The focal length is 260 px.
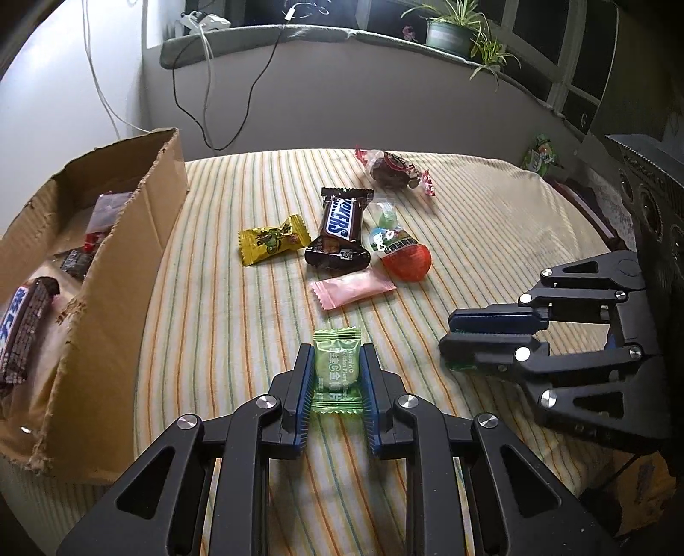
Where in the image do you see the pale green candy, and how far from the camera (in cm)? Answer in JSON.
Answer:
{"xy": [337, 369], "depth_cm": 11.8}

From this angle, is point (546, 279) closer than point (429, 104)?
Yes

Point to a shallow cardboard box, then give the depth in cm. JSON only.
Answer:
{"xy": [111, 273], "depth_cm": 8.7}

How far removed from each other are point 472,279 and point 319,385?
0.454 ft

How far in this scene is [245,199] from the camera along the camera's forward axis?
20.9 centimetres

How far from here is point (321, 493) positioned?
8.5 cm

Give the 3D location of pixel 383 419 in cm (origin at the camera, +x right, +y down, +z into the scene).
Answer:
(1.5, 4.2, 7.4)

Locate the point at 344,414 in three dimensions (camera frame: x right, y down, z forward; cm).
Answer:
(0.3, 6.0, 11.1)

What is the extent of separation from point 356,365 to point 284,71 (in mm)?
603

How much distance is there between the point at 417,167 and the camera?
237mm

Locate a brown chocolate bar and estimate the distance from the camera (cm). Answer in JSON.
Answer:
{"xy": [341, 237], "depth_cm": 16.6}

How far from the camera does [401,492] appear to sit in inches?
3.47

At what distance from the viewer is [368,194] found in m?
0.20

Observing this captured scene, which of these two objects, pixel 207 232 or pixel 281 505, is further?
pixel 207 232

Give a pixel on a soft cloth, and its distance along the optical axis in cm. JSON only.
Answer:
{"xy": [470, 222], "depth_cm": 23.1}

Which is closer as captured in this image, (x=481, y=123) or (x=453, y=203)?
(x=453, y=203)

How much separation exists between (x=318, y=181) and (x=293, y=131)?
42.5cm

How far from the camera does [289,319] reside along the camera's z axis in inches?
5.63

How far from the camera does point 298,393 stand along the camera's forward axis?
86 mm

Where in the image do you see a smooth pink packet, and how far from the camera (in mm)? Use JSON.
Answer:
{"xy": [353, 290], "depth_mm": 155}

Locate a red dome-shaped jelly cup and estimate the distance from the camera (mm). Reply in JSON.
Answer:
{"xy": [404, 255], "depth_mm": 167}

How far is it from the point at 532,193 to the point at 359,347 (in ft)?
1.32

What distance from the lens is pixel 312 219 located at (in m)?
0.20
